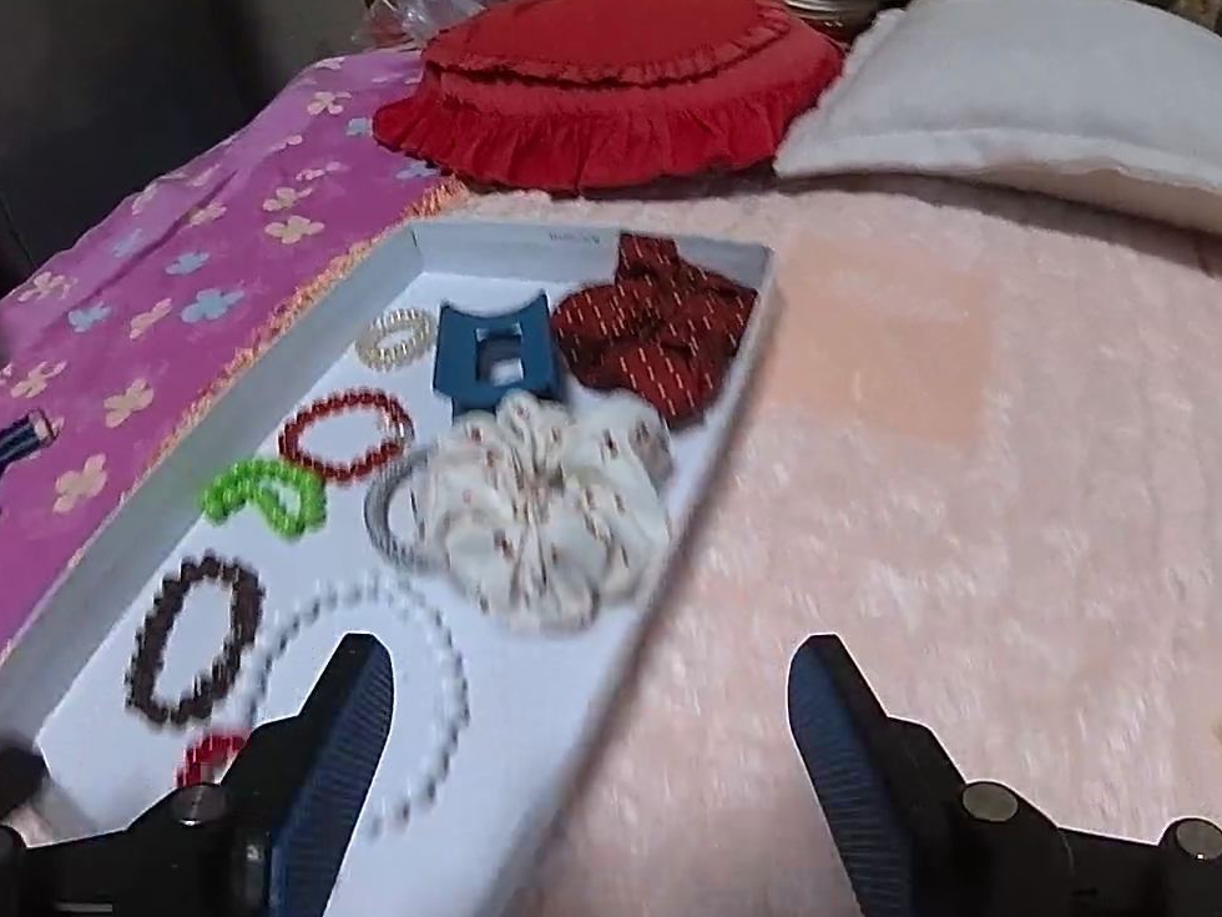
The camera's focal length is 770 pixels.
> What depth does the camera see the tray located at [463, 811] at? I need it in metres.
0.205 metres
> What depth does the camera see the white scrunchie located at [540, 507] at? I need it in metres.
0.240 metres
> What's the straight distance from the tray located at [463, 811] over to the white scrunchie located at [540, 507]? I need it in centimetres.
9.6 centimetres
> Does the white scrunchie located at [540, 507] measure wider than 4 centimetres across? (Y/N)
Y
